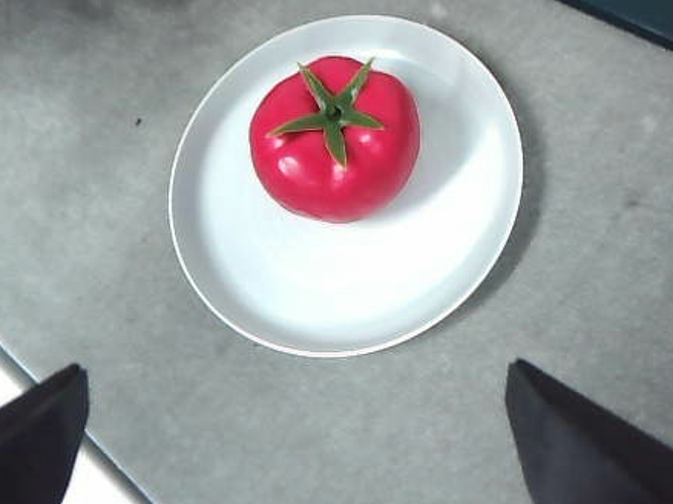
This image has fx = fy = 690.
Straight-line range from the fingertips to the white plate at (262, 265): 24.4 centimetres.
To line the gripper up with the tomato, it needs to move 1.6 centimetres to the right.
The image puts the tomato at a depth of 30.7 centimetres.
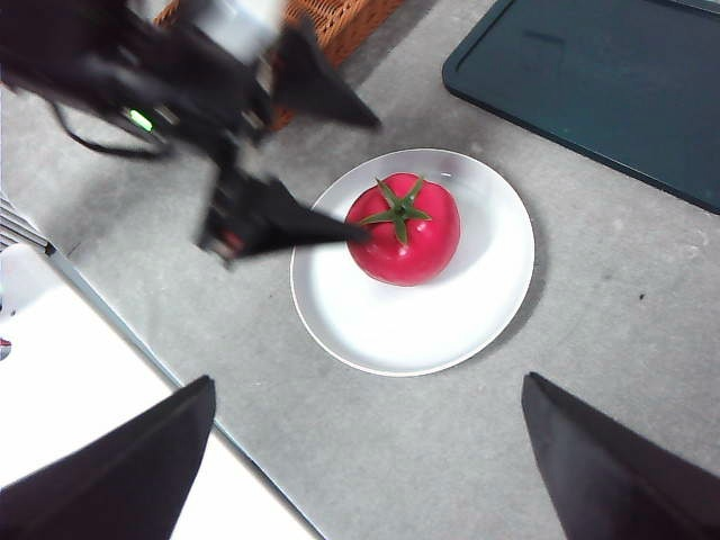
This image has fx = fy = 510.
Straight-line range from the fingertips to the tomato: 22.4 centimetres.
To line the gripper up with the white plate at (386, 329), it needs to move 1.3 centimetres to the right.
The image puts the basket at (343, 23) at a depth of 43.2 centimetres.
